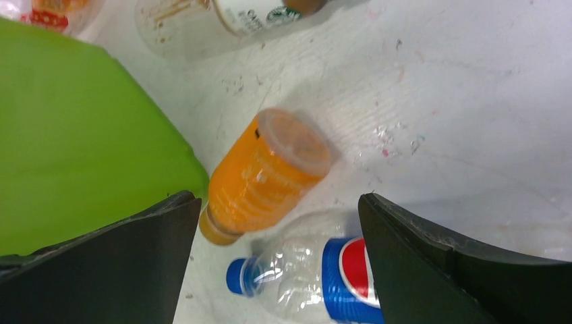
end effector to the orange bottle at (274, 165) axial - 2.9 centimeters.
